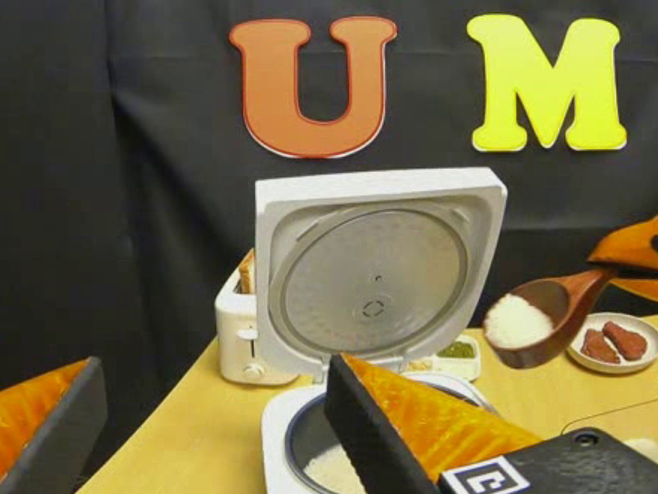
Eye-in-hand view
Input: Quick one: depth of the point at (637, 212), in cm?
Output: 83.7 centimetres
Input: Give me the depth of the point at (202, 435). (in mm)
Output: 565 millimetres
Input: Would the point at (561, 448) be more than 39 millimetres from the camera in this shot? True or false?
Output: true
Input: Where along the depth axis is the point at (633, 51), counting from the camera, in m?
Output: 0.735 metres
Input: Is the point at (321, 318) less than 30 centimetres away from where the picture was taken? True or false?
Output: false
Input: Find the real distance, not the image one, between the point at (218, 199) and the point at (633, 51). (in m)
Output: 0.908 metres
